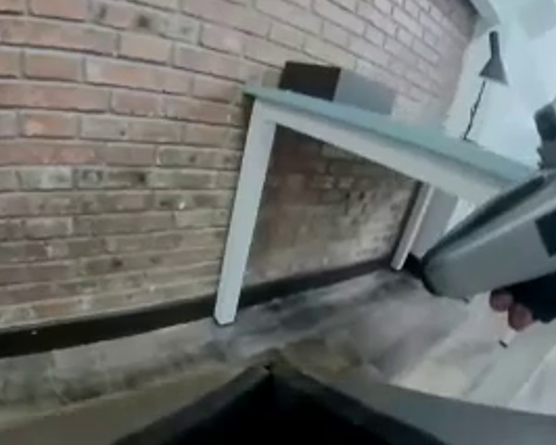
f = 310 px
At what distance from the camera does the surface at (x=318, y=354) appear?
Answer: 1026 millimetres
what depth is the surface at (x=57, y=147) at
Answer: 567 millimetres
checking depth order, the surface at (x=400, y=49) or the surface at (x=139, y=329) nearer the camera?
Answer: the surface at (x=139, y=329)
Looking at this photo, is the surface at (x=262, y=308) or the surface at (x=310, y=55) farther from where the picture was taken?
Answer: the surface at (x=262, y=308)
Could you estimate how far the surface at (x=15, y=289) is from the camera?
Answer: 623 millimetres
